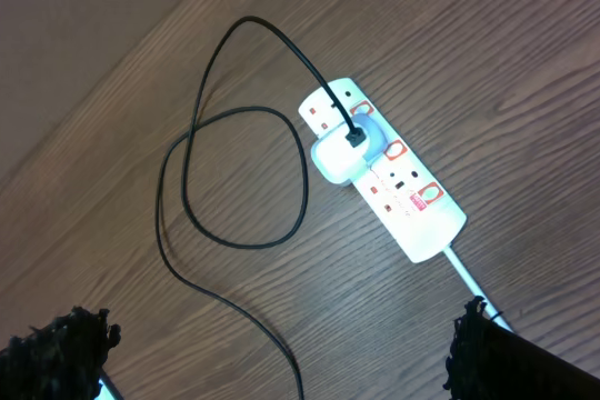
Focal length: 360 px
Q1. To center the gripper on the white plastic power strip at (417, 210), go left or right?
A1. Should be right.

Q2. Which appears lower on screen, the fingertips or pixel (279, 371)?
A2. In the image, pixel (279, 371) appears lower than the fingertips.

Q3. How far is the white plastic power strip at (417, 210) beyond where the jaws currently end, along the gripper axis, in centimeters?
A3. Still 23.3 cm.

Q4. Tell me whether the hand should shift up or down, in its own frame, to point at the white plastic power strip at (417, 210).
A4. It's down in the gripper's frame.

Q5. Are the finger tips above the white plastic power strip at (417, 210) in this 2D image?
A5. No.

